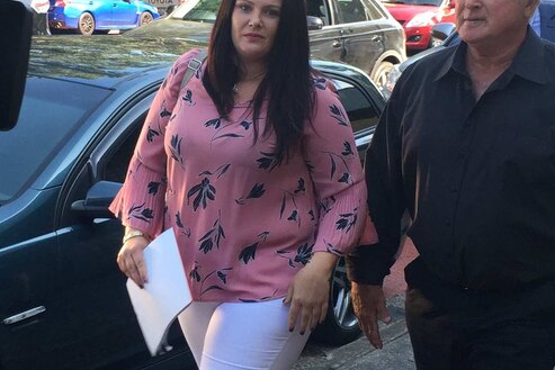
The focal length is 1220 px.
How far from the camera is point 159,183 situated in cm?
354

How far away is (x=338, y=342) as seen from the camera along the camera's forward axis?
19.6 feet

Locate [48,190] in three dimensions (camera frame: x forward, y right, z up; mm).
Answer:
(4603, -856, -21)

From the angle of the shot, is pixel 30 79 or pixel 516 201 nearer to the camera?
pixel 516 201

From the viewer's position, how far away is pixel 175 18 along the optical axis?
46.5 feet

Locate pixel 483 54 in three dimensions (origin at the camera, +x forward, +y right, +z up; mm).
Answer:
(3332, 567, 360)

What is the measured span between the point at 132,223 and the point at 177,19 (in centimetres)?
1084

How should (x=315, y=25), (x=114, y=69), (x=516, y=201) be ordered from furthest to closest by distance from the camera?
(x=315, y=25) → (x=114, y=69) → (x=516, y=201)

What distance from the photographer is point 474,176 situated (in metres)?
3.21

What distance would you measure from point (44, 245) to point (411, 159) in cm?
164

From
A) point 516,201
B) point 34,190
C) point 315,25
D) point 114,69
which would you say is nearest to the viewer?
point 516,201

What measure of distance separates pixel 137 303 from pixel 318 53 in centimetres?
1049

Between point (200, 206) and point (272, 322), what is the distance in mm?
370

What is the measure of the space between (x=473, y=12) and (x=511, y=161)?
0.43 meters

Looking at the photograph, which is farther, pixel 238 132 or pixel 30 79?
pixel 30 79

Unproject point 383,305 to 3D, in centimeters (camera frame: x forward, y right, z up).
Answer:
(367, 32, -36)

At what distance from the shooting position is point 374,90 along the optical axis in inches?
263

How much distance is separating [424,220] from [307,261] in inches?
13.3

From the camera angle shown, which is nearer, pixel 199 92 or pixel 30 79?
pixel 199 92

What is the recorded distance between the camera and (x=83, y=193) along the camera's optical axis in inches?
185

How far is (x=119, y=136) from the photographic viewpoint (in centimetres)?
490

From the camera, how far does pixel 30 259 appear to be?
440cm

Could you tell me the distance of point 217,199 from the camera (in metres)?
3.30
